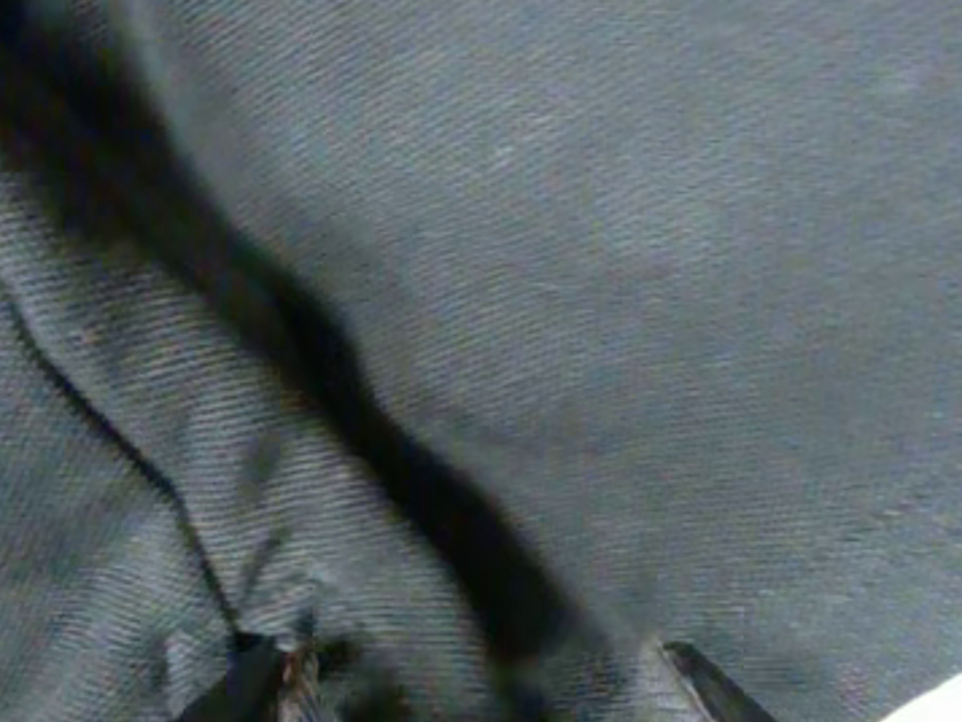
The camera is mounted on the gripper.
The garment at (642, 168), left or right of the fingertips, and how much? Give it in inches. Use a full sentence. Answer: The off-center distance of the garment from the gripper centerline is 0.7 inches right.
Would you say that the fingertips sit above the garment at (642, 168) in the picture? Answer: No.
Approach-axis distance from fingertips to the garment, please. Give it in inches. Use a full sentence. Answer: In the pointing direction, the distance still to close between the jaws and the garment is 0.7 inches.
